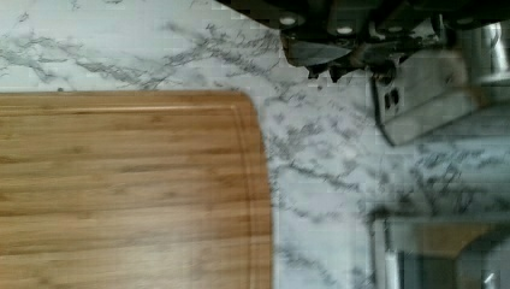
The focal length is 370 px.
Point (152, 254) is two centimetres above the counter.
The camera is forty-two centimetres above the counter.
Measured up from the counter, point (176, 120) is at two centimetres.
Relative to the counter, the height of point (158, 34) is zero centimetres.
